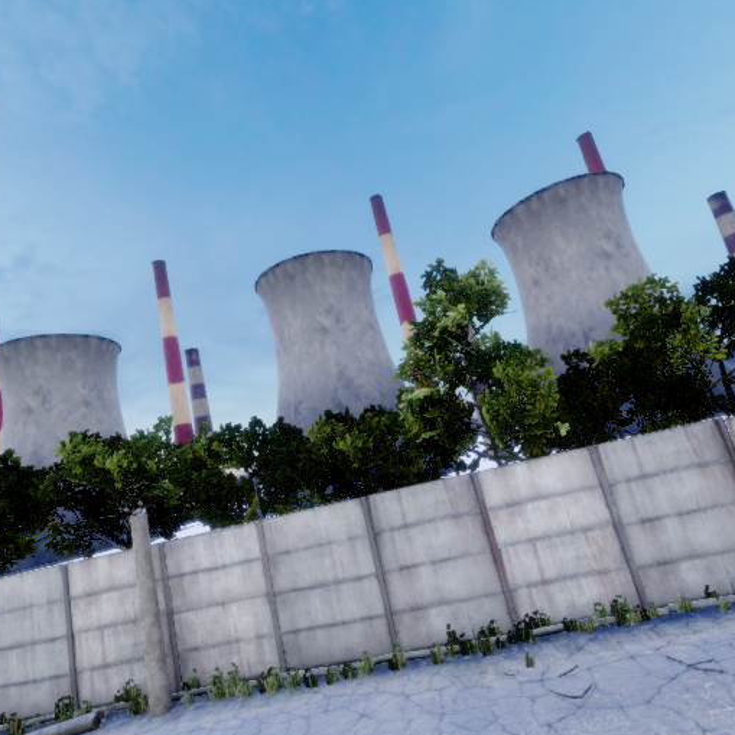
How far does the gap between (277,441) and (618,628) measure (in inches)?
456

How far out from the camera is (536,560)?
11231 millimetres

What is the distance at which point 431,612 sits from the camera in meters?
11.3

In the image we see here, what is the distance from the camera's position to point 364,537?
11.8m

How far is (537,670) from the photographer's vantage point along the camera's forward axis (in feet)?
29.8

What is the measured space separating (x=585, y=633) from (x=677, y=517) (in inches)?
135

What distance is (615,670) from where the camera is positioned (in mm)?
8528

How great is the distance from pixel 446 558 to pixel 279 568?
4314 mm

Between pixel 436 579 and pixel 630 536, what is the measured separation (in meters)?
4.64

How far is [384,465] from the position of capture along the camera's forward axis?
1405 cm

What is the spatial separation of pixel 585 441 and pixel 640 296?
18.0 feet

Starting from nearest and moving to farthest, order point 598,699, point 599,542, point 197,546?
point 598,699 < point 599,542 < point 197,546

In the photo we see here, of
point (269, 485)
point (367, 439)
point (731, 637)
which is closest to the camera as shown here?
point (731, 637)

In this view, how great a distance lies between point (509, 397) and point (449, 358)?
109 inches

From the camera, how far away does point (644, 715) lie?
716 centimetres

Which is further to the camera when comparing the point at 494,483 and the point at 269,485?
the point at 269,485

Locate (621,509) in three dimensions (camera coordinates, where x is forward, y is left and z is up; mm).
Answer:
(11130, -5985, -3381)

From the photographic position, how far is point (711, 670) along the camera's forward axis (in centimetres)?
791

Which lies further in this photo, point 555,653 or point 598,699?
point 555,653

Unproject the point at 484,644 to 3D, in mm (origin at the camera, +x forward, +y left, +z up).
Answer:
(10213, -2538, -6095)

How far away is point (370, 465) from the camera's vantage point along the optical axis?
14406 millimetres

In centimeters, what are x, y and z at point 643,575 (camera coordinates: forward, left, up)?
(1083, -631, -481)

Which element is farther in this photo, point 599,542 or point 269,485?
point 269,485
